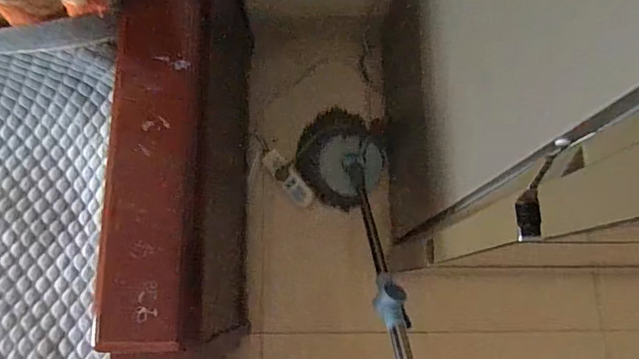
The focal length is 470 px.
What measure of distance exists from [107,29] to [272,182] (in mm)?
551

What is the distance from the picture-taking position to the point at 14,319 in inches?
28.05

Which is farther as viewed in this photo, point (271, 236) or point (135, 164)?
point (271, 236)

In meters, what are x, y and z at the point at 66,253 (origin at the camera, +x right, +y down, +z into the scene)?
(-0.410, 0.120, 0.734)

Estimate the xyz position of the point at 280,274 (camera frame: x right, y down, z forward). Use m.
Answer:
(-0.097, 0.231, 1.133)

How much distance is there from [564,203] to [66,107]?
74.2cm

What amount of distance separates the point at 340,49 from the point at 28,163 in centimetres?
78.8

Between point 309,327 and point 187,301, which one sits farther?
point 309,327

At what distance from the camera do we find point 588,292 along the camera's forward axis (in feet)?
3.542

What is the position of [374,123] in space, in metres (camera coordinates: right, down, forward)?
(0.143, -0.148, 1.245)

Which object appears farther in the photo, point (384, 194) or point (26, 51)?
point (384, 194)

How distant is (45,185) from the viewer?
0.765 metres

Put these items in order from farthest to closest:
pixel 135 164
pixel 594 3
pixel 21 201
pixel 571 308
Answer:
pixel 571 308 > pixel 21 201 > pixel 135 164 > pixel 594 3

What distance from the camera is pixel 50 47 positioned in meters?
0.657

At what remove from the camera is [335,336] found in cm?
112.2

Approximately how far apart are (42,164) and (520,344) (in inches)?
43.21

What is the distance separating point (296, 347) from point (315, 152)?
470mm

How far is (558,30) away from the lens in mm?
578

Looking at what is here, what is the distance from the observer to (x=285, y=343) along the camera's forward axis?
1.119 m

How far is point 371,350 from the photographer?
1106 mm

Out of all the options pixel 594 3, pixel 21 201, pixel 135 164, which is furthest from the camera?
pixel 21 201

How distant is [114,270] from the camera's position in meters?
0.568

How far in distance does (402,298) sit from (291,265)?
42.4cm
